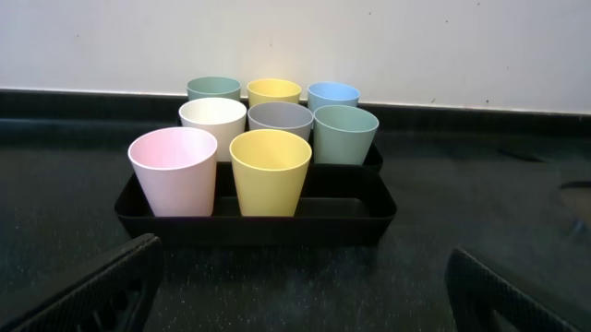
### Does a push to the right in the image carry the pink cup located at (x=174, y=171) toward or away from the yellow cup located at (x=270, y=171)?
toward

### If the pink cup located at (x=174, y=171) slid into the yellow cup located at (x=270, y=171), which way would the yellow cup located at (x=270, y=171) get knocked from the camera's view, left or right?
right

